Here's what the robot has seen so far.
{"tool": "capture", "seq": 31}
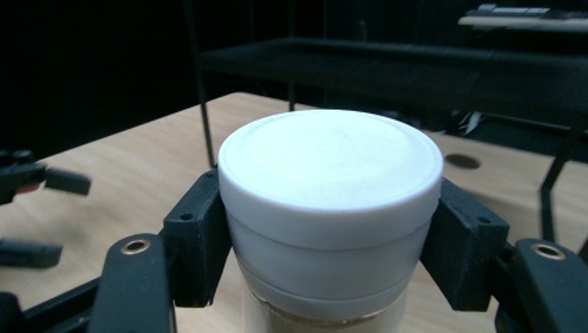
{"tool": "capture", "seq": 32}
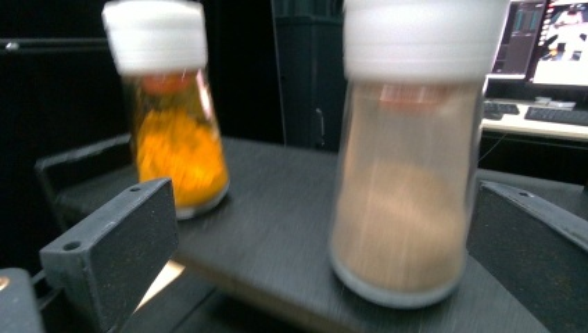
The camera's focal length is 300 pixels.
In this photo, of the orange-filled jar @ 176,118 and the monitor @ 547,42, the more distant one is the monitor.
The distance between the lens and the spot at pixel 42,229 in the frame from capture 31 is 30 cm.
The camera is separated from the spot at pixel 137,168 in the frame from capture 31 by 40 cm.
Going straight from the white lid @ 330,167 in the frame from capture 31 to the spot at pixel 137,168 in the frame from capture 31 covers 39 cm.
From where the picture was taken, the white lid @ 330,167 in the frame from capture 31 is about 7 cm away.
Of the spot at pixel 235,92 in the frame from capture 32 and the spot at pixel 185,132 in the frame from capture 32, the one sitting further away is the spot at pixel 235,92 in the frame from capture 32.
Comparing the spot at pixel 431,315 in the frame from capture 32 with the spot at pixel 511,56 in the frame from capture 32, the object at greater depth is the spot at pixel 511,56 in the frame from capture 32.
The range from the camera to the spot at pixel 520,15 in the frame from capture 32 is 148 cm.
